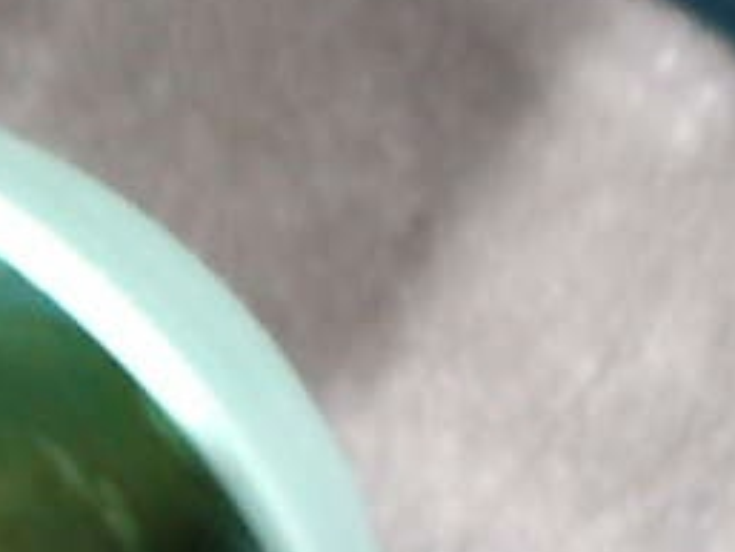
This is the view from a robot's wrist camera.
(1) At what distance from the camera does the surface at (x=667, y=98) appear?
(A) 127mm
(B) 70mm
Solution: A
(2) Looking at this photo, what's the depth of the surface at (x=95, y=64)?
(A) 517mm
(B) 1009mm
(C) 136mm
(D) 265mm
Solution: C
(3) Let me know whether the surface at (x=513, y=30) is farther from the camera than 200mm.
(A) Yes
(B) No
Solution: B
